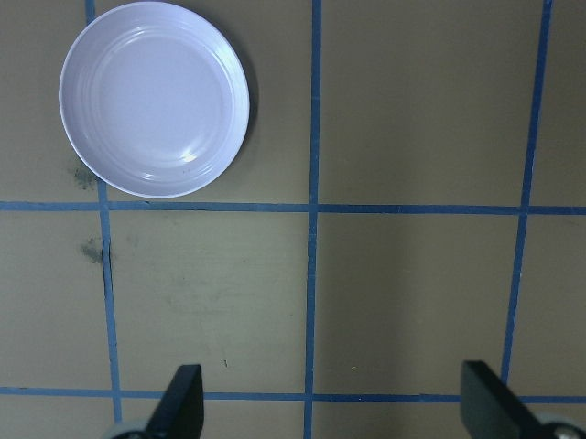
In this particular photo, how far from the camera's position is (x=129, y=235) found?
0.489 meters

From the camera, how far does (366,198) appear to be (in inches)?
18.83

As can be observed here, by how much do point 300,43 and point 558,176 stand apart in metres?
0.320

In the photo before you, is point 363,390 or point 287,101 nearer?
point 287,101

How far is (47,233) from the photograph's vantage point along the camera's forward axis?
489 mm

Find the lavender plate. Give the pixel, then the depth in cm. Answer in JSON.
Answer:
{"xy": [155, 100], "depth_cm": 45.8}

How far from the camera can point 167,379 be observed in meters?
0.521

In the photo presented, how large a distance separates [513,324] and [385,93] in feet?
1.020

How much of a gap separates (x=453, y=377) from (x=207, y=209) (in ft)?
1.179

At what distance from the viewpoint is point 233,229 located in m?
0.486

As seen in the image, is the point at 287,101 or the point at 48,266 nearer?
the point at 287,101

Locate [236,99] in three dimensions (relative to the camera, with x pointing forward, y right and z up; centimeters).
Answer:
(44.9, -6.5, 12.5)

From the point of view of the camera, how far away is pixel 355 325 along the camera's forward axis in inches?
19.92

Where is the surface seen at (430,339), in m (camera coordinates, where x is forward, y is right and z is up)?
(0.509, 0.159, -0.148)

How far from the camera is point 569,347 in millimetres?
509

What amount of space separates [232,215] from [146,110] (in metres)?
0.147

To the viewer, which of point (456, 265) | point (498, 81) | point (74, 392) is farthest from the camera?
point (74, 392)

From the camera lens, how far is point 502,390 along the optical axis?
12.3 cm
